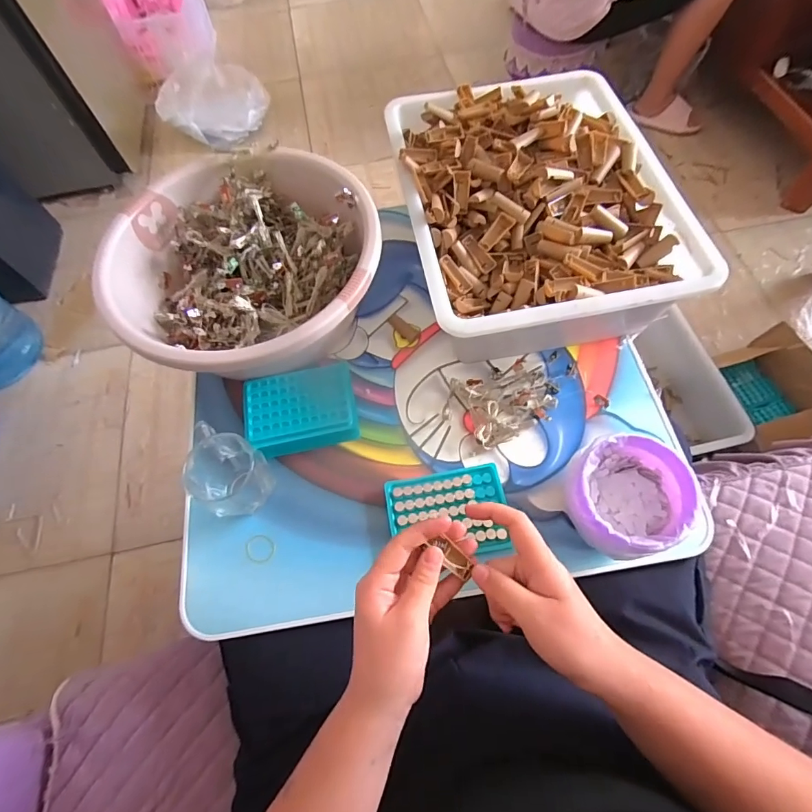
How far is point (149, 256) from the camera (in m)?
0.508
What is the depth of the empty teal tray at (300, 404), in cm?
53.5
